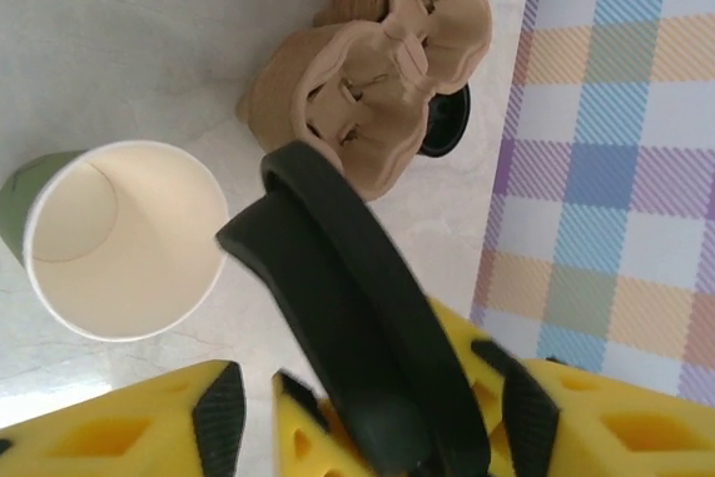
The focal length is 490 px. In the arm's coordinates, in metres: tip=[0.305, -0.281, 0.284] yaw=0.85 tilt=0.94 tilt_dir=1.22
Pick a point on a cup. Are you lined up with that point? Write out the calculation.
Cup: pixel (128, 237)
Spot straight below the gripper: (373, 385)
Error right in the image ≈ 0.066 m (measured in the arm's xy plane; from this camera angle, the point appears left of the landing spot)
Error up in the image ≈ -0.017 m (measured in the arm's xy plane; from this camera angle, the point appears above the landing spot)
Image right, in the arm's axes = (cos(yaw), sin(yaw)) = (cos(0.85), sin(0.85)) = (0.660, 0.751)
Image up, in the arm's axes = (-sin(yaw), cos(yaw)) = (-0.751, 0.660)
Move = error right × image right + error up × image up = 0.066 × (0.660, 0.751) + (-0.017) × (-0.751, 0.660) = (0.056, 0.038) m
New position = tip + move = (0.305, -0.281) + (0.056, 0.038) = (0.361, -0.243) m
Length of the move = √(0.056² + 0.038²) = 0.068 m
Lined up (within 0.02 m)? 0.068 ≥ 0.02, so no
